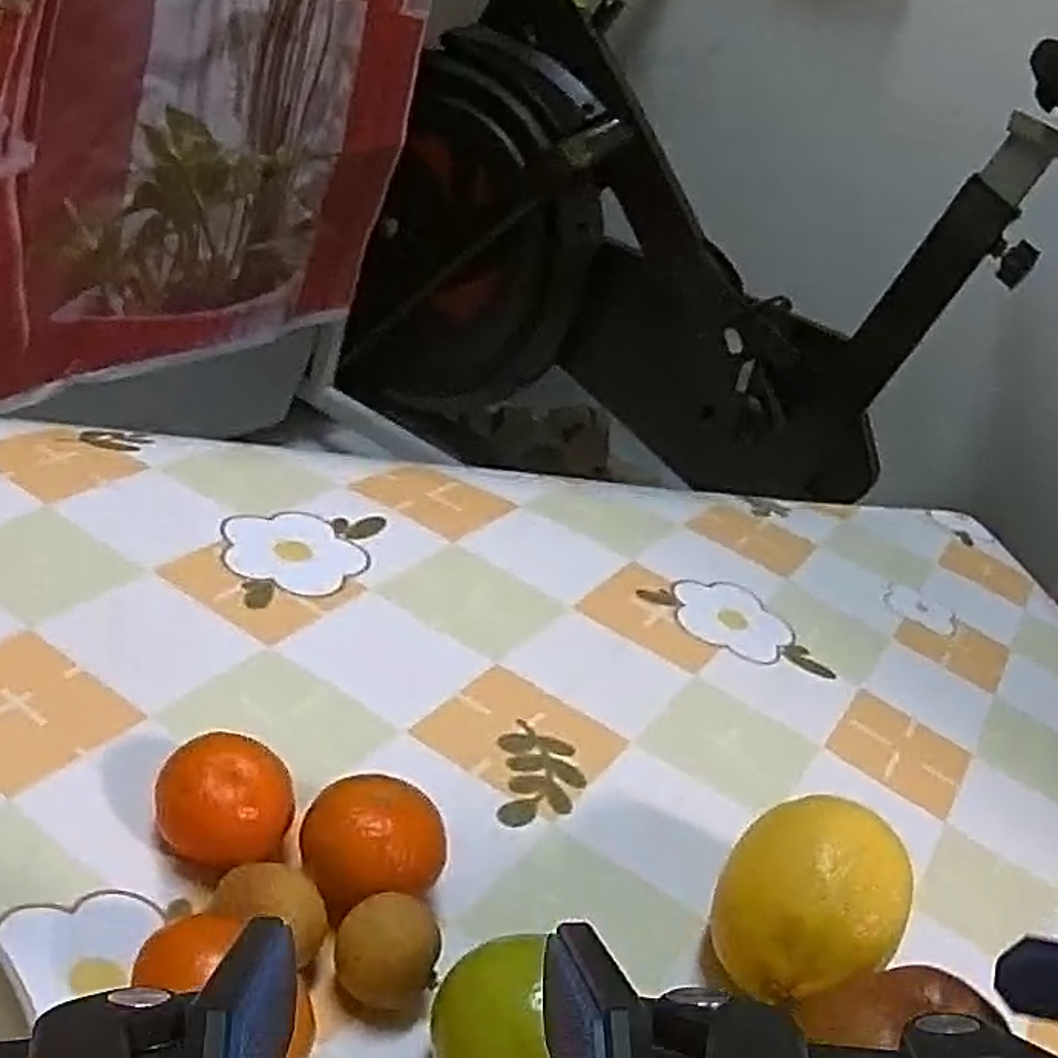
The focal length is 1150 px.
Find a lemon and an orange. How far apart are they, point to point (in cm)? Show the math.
Lemon: pixel (816, 888), depth ≈ 28.3 cm
Orange: pixel (220, 785), depth ≈ 29.4 cm
Difference across the image ≈ 15.7 cm
Depth difference = 29.4 - 28.3 = 1.1 cm
Straight-line distance = sqrt(difference across the image^2 + depth difference^2) = sqrt(15.7^2 + 1.1^2) = 15.7 cm
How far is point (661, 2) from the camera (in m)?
1.347
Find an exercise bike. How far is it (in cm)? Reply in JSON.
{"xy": [492, 273], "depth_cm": 135.3}
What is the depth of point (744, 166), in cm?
137.4
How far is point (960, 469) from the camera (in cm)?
138.4
